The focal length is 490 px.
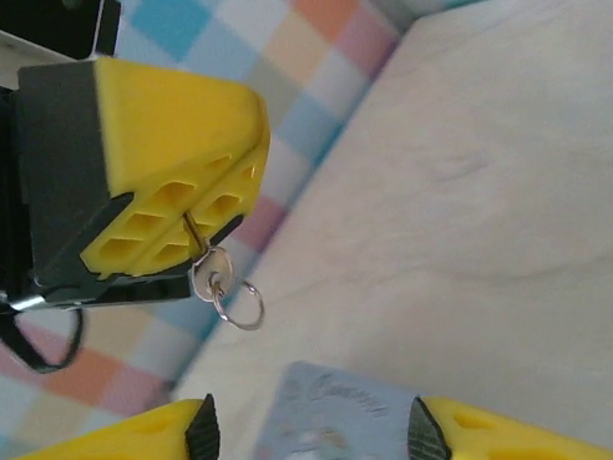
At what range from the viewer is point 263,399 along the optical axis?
1.840ft

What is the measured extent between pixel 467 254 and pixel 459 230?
33mm

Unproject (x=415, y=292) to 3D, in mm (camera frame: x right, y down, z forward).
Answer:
(103, 59, 463)

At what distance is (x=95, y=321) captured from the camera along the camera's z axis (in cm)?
74.1

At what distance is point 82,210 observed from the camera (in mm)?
116

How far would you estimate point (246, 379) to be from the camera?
24.11 inches

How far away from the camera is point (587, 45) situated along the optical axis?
0.459 m

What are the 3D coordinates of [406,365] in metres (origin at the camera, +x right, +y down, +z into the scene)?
(0.087, 0.118, 0.423)

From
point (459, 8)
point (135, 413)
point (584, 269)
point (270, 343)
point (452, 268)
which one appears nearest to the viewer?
point (584, 269)

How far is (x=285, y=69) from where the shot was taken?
78.0 centimetres

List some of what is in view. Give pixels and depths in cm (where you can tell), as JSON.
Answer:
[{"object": "split ring", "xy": [242, 306]}, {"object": "small silver key", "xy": [209, 264]}, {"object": "tin", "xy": [334, 436], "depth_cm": 33.7}]

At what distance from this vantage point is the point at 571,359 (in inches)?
12.58

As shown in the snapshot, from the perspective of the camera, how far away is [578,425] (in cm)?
29.5

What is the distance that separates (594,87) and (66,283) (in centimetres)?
45.2

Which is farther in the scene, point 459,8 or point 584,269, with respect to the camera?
point 459,8

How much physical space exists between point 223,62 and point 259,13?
0.310 feet

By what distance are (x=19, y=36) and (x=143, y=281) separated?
0.089 meters

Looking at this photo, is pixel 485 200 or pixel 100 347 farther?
pixel 100 347
